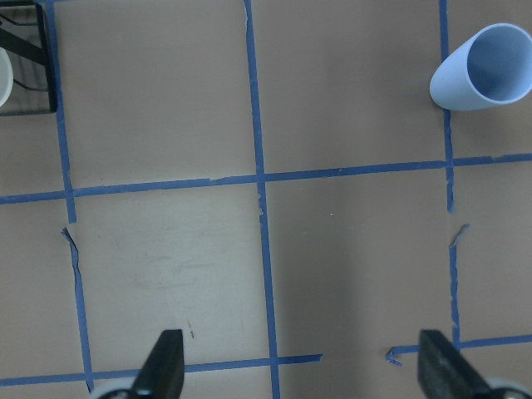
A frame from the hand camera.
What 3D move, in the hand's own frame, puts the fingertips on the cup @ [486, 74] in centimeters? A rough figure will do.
right 24 centimetres / up 17 centimetres / forward 32 centimetres

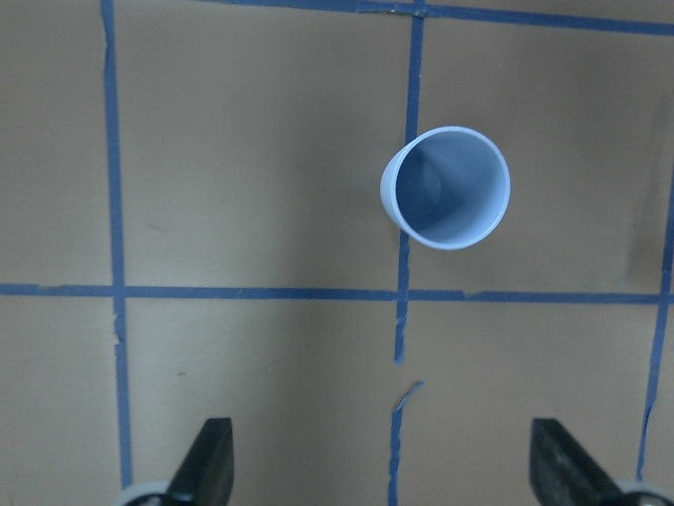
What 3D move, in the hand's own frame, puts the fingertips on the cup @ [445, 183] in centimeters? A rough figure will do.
right 7 centimetres / up 9 centimetres / forward 26 centimetres

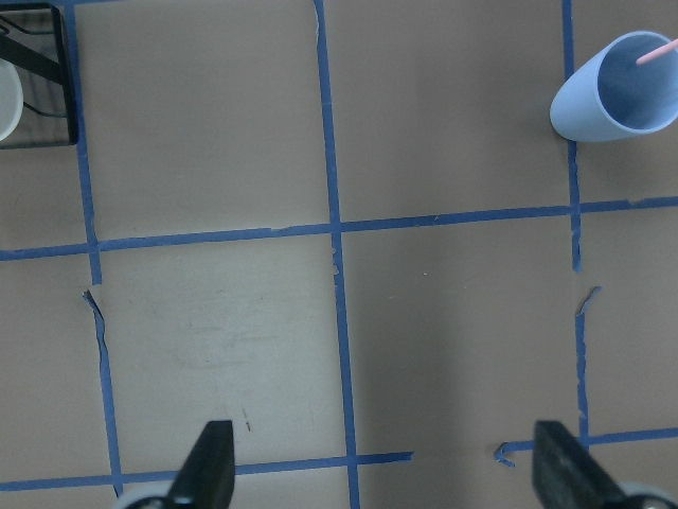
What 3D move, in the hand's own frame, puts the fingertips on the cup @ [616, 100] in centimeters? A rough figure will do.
right 24 centimetres / up 17 centimetres / forward 33 centimetres

